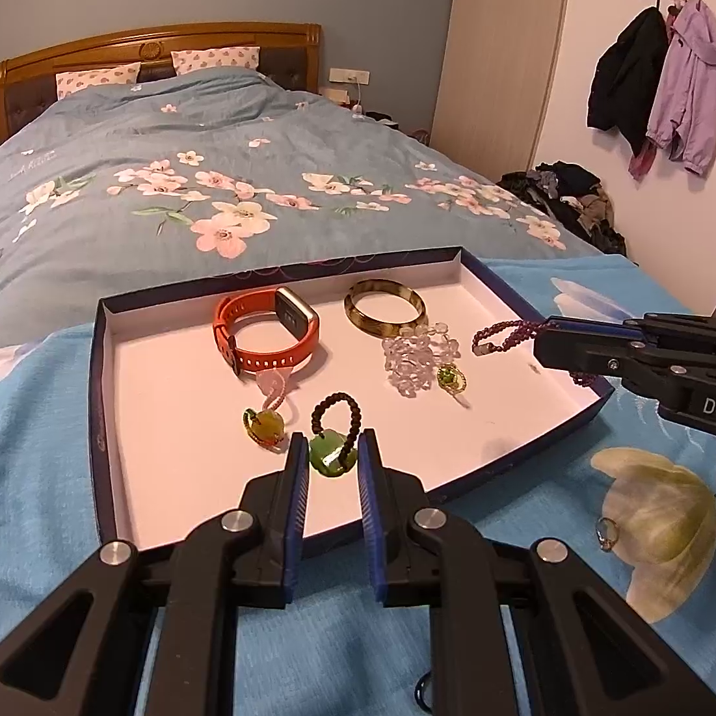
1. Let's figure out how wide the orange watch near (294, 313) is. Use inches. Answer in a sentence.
In reality, the orange watch near (294, 313) is 2.6 in wide.
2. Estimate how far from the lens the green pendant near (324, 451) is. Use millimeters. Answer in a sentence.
The camera is separated from the green pendant near (324, 451) by 127 mm.
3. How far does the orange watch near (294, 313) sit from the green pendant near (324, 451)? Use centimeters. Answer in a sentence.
A straight line from the green pendant near (324, 451) to the orange watch near (294, 313) would be 14.3 cm long.
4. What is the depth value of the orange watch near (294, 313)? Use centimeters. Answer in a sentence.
Seen from the camera, the orange watch near (294, 313) lies at a depth of 25.8 cm.
